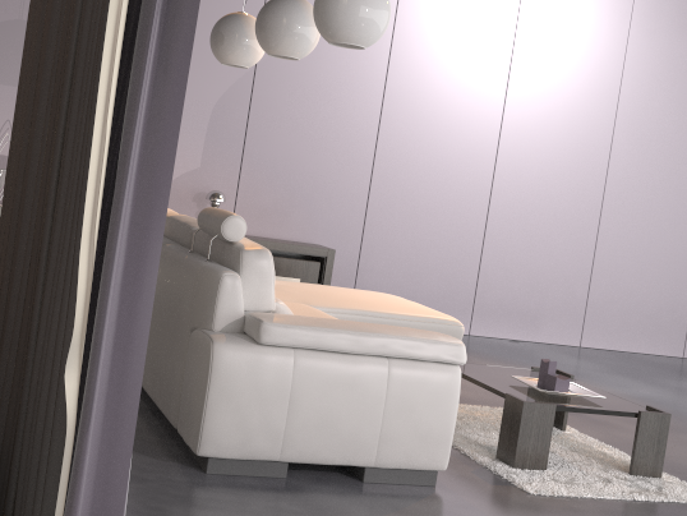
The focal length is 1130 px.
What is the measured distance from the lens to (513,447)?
14.8ft

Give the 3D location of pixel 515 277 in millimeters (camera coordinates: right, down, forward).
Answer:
(1342, 152, 8882)

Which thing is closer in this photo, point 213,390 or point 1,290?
point 1,290

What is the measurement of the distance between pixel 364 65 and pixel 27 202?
582cm

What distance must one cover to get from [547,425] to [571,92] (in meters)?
4.86

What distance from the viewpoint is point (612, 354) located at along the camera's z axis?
901 cm

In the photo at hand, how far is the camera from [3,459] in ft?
8.15

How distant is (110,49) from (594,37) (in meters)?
7.80

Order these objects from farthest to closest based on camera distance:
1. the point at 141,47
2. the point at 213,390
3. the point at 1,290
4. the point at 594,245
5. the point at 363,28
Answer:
the point at 594,245
the point at 363,28
the point at 213,390
the point at 1,290
the point at 141,47

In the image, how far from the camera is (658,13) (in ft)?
29.7

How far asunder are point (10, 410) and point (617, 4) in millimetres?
7442

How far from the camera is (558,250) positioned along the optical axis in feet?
29.5

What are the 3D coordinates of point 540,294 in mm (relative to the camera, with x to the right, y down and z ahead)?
(1557, 284, 8979)

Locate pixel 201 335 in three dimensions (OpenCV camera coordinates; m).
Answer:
(-0.49, 0.26, 3.89)

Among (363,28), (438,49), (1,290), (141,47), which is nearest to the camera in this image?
(141,47)

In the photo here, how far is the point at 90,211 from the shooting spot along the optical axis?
1.59m

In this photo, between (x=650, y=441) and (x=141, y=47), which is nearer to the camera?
(x=141, y=47)

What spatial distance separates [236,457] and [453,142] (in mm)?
5156

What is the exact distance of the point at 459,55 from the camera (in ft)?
27.9

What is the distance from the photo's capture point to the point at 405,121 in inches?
331

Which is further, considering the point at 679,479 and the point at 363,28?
the point at 679,479

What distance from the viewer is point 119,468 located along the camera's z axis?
6.95ft

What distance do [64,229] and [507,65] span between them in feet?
23.3
